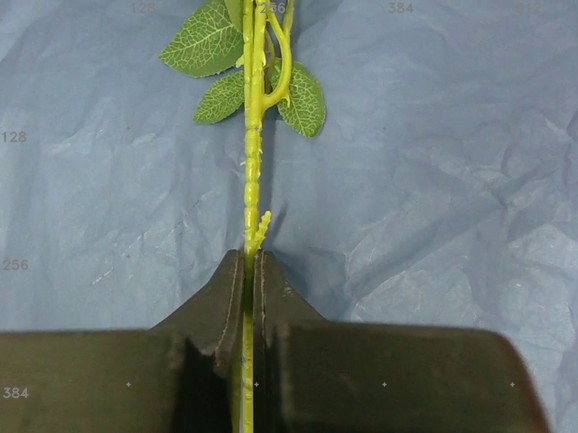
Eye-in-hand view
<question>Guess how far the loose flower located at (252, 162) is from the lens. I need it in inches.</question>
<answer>5.6 inches</answer>
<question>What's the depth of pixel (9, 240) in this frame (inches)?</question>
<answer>6.1 inches</answer>
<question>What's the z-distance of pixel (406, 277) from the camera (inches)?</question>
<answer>5.8 inches</answer>
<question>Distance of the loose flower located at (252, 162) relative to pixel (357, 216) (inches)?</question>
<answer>1.7 inches</answer>
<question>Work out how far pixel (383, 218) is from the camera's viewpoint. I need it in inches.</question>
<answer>5.9 inches</answer>
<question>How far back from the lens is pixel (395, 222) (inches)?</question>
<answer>5.8 inches</answer>
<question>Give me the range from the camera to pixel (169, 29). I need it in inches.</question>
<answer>6.4 inches</answer>
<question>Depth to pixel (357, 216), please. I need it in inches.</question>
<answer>5.9 inches</answer>
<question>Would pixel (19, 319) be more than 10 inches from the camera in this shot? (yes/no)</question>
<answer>no</answer>
